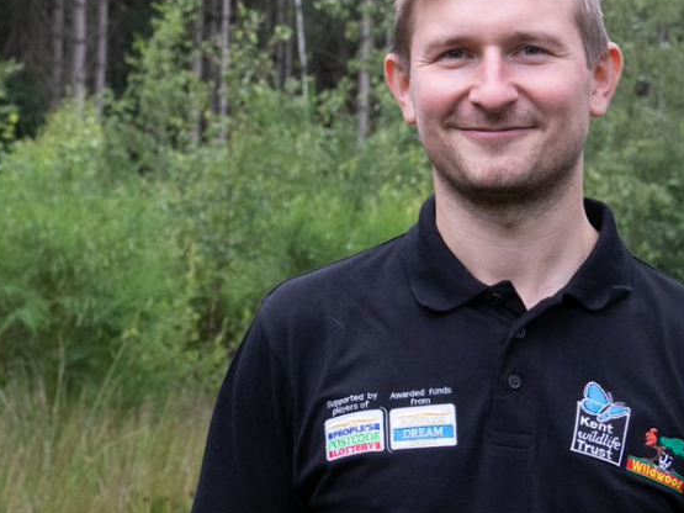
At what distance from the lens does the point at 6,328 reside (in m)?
8.46

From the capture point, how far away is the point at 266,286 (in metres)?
9.74

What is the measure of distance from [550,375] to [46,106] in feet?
110

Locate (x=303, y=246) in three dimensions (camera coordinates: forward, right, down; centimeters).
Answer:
(993, -30, -8)

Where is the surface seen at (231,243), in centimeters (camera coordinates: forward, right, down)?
(995, -86, -10)

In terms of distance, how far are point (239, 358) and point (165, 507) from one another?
3923mm

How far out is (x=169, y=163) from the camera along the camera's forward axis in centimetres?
1267

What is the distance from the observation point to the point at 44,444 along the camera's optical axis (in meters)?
6.48

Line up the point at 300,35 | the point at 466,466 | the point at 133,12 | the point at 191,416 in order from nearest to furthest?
the point at 466,466 → the point at 191,416 → the point at 300,35 → the point at 133,12

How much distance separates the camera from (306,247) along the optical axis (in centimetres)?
993

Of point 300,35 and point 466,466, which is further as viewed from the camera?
point 300,35

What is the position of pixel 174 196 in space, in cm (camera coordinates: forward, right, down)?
(1040, -136, -49)

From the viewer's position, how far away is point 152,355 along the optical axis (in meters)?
8.48

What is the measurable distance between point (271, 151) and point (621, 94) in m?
3.37

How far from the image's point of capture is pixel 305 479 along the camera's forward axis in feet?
6.42

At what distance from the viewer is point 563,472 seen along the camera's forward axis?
1839mm

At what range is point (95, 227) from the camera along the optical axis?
338 inches

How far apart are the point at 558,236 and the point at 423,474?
0.44 meters

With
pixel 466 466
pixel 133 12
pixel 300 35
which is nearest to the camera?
pixel 466 466

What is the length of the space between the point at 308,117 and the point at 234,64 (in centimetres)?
243

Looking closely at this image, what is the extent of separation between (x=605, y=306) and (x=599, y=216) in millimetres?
266

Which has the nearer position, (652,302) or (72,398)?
(652,302)
